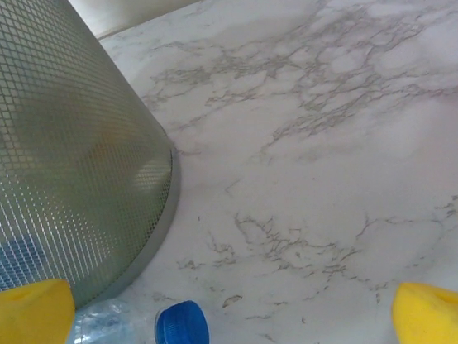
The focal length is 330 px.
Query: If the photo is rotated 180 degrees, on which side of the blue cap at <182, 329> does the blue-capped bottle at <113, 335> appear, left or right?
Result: right
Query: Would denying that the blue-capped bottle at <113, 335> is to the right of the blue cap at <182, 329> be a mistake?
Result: no
